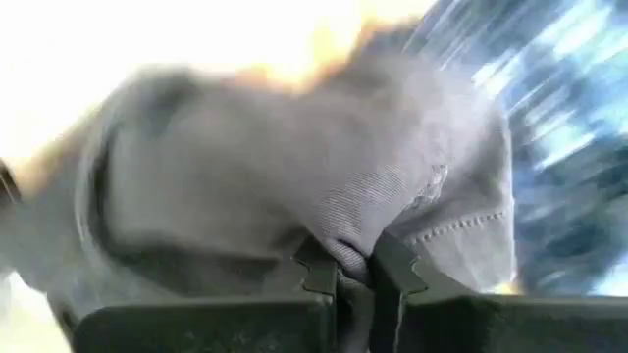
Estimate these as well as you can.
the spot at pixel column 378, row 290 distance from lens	73 millimetres
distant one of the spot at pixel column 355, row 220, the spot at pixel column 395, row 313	the spot at pixel column 355, row 220
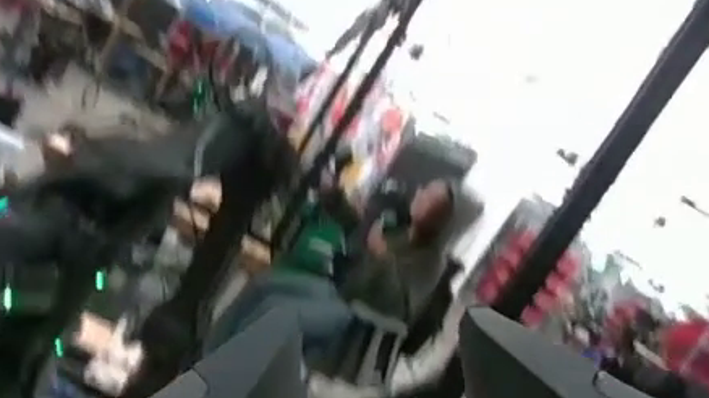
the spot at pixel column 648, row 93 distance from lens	683 millimetres
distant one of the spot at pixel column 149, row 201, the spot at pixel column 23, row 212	the spot at pixel column 149, row 201
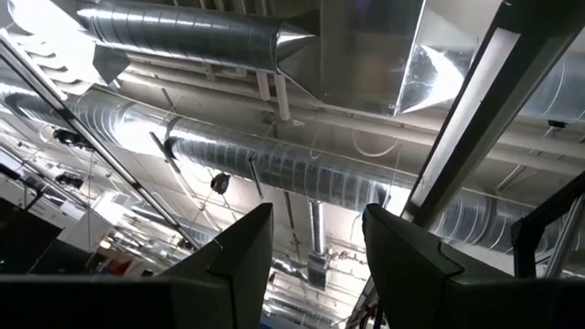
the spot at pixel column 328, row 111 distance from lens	2554 millimetres
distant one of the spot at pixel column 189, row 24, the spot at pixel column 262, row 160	the spot at pixel column 262, row 160
